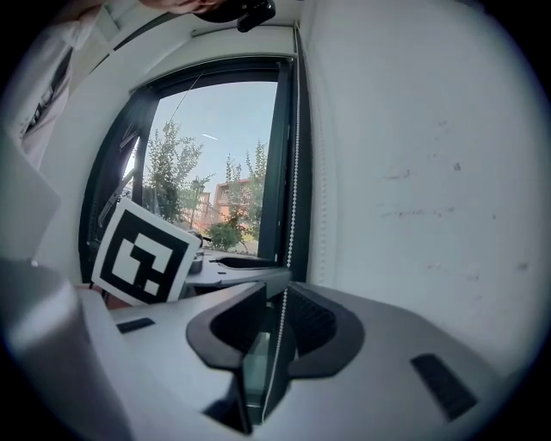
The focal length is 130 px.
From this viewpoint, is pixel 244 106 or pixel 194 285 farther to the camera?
pixel 244 106

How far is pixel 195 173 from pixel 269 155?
357 millimetres

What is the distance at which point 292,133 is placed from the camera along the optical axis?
0.787ft

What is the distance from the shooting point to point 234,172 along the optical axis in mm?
442

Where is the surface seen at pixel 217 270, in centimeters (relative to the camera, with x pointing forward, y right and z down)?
(11.7, -5.7, 5.1)

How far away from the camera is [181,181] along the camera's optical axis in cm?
44.7

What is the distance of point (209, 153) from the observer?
43.6 cm

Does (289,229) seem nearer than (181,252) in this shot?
No

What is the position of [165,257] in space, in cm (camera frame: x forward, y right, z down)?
(6.8, -7.2, 2.5)

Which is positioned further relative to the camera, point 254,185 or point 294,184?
point 254,185

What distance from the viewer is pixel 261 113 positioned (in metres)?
0.41

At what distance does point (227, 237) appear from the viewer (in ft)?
1.53

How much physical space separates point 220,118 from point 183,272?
0.58 meters

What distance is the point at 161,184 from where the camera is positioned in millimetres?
449

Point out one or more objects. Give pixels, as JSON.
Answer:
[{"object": "chain", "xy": [295, 173]}]

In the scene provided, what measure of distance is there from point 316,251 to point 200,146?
548mm

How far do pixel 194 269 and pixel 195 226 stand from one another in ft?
1.43

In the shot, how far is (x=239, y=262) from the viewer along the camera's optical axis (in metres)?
0.18
